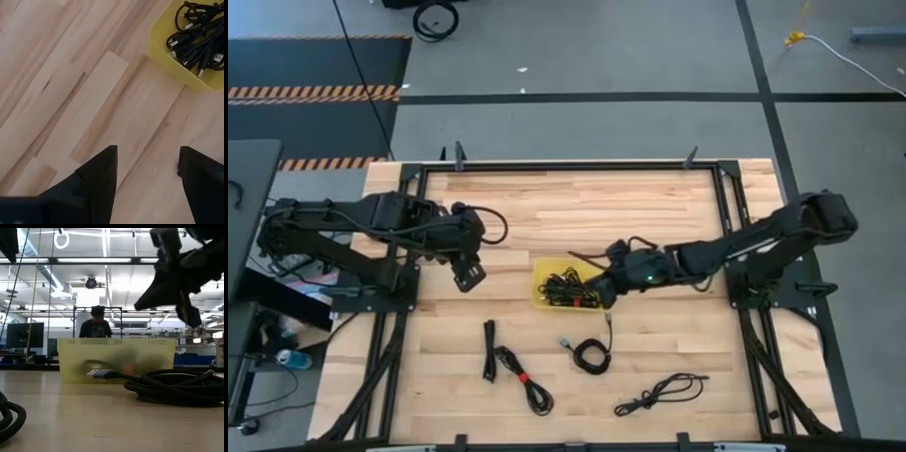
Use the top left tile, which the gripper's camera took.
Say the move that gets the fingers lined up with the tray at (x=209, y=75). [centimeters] 11.6 cm right, then 0.6 cm up.
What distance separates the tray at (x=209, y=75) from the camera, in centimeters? 35.0 cm.
